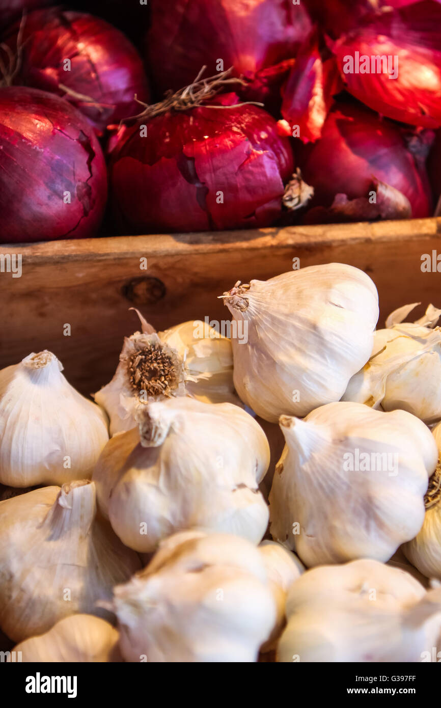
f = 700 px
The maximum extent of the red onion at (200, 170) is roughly 3 inches.
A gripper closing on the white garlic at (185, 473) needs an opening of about 2 inches.
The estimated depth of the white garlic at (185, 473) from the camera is 9 inches.
